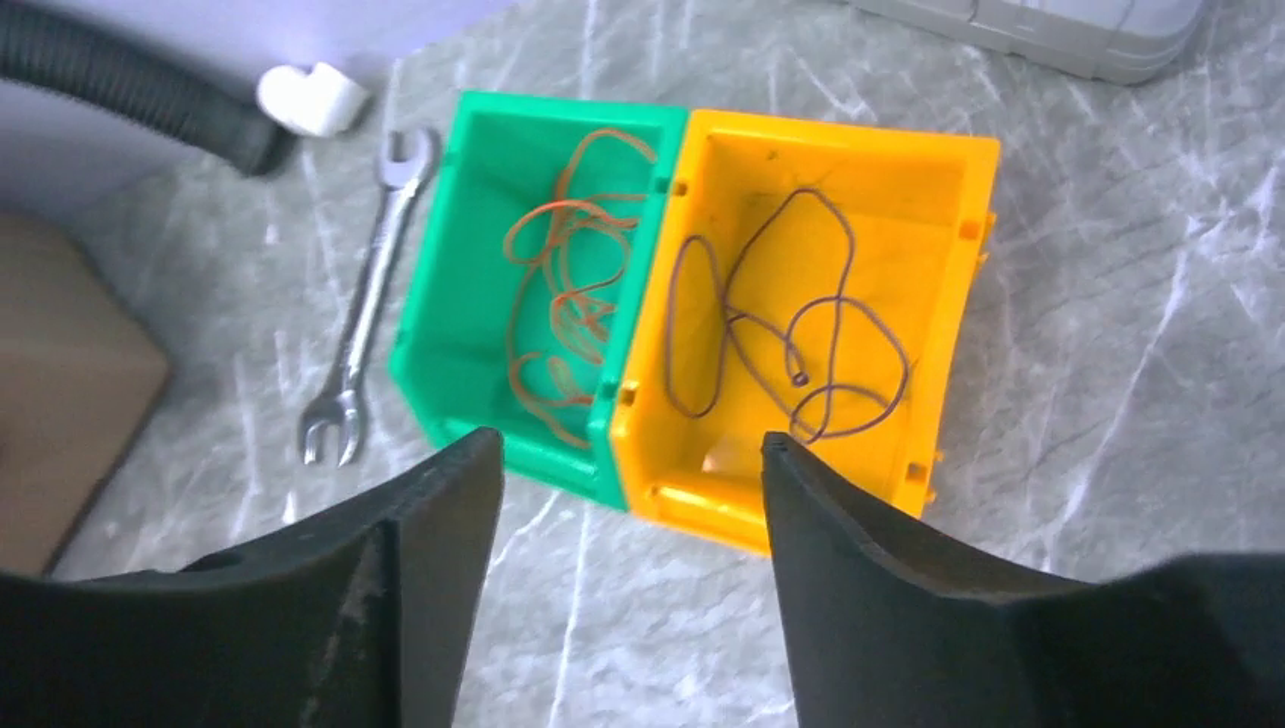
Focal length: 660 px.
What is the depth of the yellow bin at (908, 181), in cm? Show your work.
Actual span ≈ 17.8 cm
Edges: (751, 549), (845, 127)
Span in pixels = sqrt((845 - 751)^2 + (549 - 127)^2) = 432 px
Depth = focal length * actual span / span in pixels = 660 * 17.8 / 432 = 27.2 cm
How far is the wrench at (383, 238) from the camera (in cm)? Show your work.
Actual span ≈ 19.7 cm
Edges: (332, 425), (413, 131)
Span in pixels = sqrt((413 - 332)^2 + (425 - 131)^2) = 305 px
Depth = focal length * actual span / span in pixels = 660 * 19.7 / 305 = 42.6 cm
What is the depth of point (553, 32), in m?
0.400
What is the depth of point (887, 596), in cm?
6.9
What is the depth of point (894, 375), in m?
0.307
